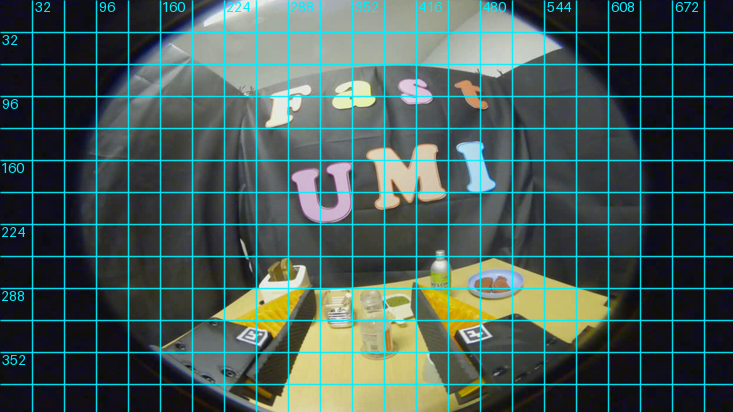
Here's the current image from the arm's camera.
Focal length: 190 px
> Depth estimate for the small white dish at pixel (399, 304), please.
0.482 metres
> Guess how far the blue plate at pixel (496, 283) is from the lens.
0.463 metres
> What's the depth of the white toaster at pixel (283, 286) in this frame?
0.406 metres
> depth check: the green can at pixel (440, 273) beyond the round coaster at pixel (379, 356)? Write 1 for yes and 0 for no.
1
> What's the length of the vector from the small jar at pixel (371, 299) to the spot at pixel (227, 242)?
0.722 metres
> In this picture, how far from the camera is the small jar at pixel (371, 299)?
0.282 metres
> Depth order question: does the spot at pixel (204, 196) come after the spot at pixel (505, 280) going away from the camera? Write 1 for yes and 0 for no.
1
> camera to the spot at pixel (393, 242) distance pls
0.836 metres
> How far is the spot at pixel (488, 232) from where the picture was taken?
0.797 metres
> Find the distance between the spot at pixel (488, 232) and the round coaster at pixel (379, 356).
0.797 metres
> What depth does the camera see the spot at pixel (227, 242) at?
0.668 metres
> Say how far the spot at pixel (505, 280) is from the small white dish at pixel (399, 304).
0.359 metres
